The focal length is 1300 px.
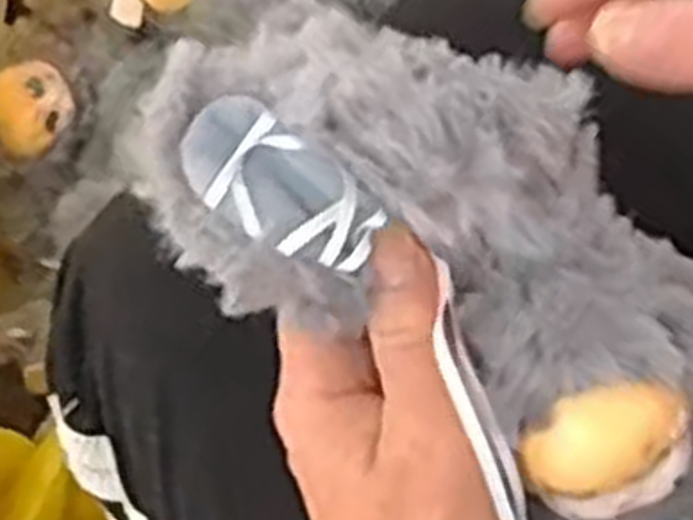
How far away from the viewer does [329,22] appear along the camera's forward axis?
30.8cm

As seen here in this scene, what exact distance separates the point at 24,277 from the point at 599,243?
60.9cm

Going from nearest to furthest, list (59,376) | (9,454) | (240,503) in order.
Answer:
1. (240,503)
2. (59,376)
3. (9,454)

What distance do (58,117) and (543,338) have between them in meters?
0.580

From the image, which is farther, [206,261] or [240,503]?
[240,503]

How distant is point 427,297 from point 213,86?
76 mm

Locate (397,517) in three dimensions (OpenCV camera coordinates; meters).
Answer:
(0.012, 0.062, 0.315)

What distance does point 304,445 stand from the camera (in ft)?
1.114

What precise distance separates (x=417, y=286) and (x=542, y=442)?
0.170 ft

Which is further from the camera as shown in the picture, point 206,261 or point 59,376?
point 59,376

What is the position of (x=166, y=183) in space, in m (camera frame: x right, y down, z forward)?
(-0.045, -0.019, 0.336)

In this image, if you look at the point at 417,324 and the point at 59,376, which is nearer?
the point at 417,324

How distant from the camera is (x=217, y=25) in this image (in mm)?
805

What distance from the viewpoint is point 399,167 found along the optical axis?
0.951ft

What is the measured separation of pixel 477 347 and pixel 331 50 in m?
0.084

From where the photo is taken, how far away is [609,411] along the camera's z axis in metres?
0.327

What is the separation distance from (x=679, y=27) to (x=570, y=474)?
0.117 meters

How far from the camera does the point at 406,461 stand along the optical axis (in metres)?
0.314

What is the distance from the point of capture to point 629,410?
327 millimetres

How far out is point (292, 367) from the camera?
34.1 centimetres

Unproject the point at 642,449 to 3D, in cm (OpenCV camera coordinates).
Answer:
(7.6, 4.9, 32.9)

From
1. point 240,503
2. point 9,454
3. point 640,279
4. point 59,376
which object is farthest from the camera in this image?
point 9,454

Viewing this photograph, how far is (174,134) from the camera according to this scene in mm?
331
